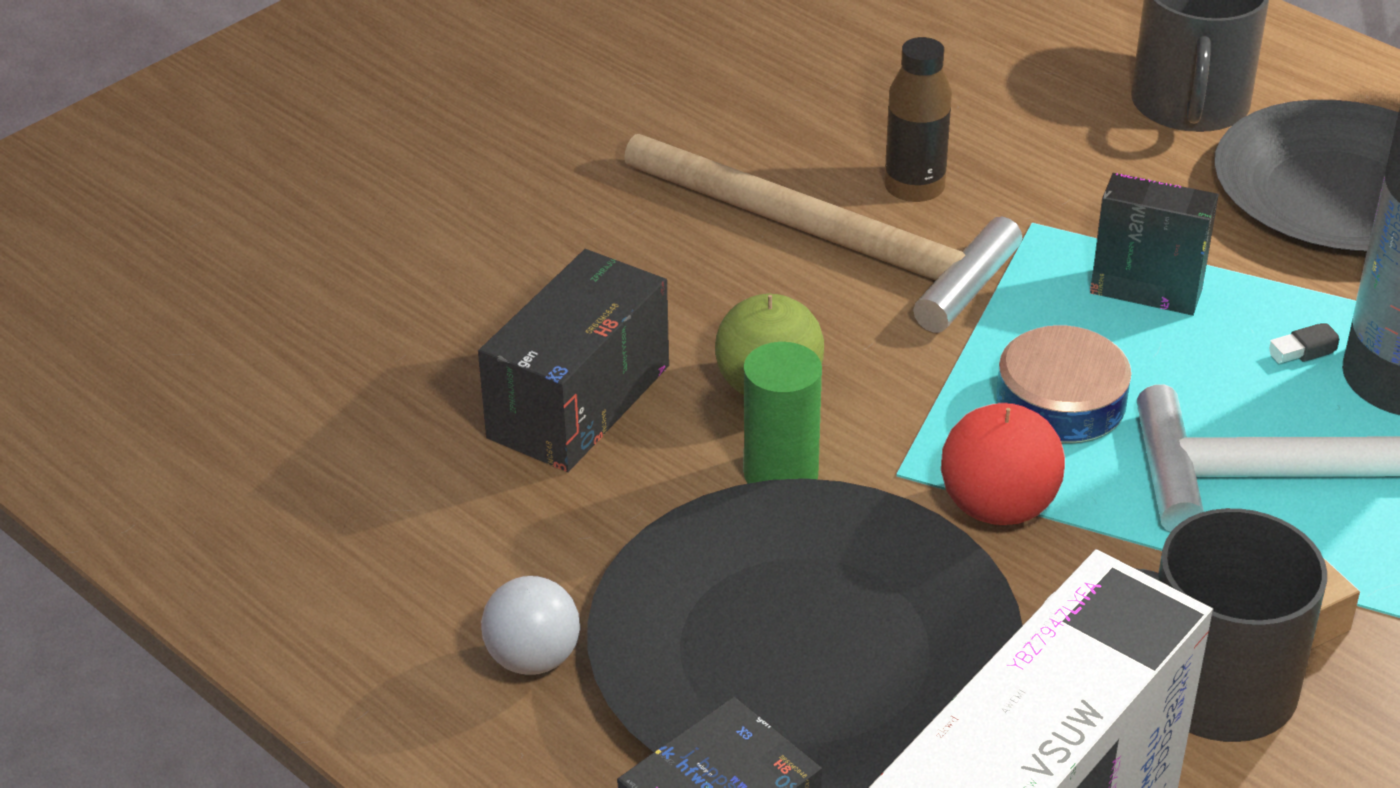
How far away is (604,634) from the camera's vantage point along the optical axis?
4.431ft

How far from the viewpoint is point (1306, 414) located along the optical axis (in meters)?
1.513

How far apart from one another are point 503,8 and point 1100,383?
66.8 cm

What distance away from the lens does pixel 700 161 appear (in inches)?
66.54

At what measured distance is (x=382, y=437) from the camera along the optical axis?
1509mm

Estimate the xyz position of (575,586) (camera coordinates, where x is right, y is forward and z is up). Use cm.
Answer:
(-7.5, 140.5, -11.7)

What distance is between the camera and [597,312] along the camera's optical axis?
1.483m

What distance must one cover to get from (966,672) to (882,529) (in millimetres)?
123

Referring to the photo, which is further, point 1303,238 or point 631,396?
point 1303,238

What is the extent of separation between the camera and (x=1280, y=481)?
4.807ft

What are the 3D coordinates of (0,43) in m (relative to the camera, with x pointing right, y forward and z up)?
(-0.958, 3.175, 0.480)

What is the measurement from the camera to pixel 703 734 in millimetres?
1151

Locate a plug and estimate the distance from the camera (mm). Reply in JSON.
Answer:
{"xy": [1305, 343], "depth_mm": 1542}

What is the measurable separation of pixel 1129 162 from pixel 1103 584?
76.8cm

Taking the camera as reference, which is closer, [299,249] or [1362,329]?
[1362,329]

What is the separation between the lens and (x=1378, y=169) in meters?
1.714

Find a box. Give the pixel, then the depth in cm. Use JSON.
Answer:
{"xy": [1153, 243], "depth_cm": 156.4}

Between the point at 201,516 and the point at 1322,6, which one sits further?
the point at 1322,6

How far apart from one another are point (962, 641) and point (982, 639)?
0.012 metres
